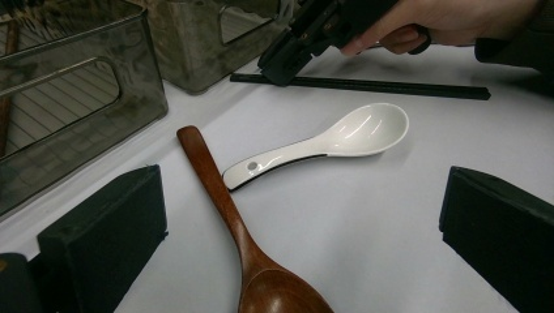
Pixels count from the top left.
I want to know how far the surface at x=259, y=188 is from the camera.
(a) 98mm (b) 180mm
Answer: (b)
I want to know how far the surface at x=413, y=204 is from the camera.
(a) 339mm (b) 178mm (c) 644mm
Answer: (b)
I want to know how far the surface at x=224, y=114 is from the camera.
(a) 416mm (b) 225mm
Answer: (b)
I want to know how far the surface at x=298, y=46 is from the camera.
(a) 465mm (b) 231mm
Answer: (b)
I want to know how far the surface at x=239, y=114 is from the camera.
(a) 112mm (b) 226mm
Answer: (b)
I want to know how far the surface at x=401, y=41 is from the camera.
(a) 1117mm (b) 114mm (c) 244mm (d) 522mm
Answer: (c)
